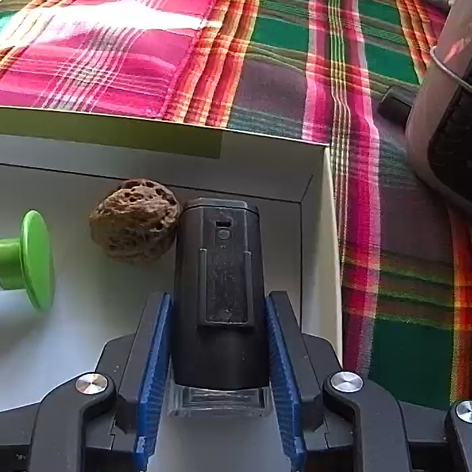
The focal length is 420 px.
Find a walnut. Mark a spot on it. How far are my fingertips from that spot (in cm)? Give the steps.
Where the fingertips would meet: at (216, 314), depth ≈ 12.9 cm
Walnut: at (135, 223), depth ≈ 12.8 cm
Forward = object depth - fingertip depth = 12.8 - 12.9 = -0.1 cm
Right of the fingertips ≈ -2.5 cm
Down from the fingertips ≈ -2.9 cm
Straight-line distance = √(forward² + right² + down²) = √((-0.1)² + (-2.5)² + (-2.9)²) = 3.8 cm
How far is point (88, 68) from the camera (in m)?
0.212
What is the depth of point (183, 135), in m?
0.144
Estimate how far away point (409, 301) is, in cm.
14.6
